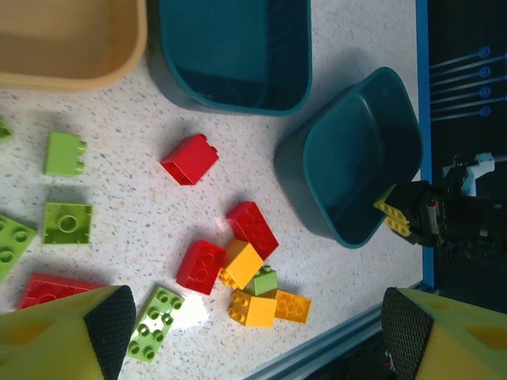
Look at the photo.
Tell me whether the yellow-orange container at column 71, row 45 is left or right of the light green brick at column 264, row 281 in the image. -> Left
Can you confirm whether the light green brick at column 264, row 281 is narrower than 7.7 cm? -> Yes
What vertical direction in the picture is the yellow-orange container at column 71, row 45 from the light green brick at column 264, row 281, up or down? -> Up
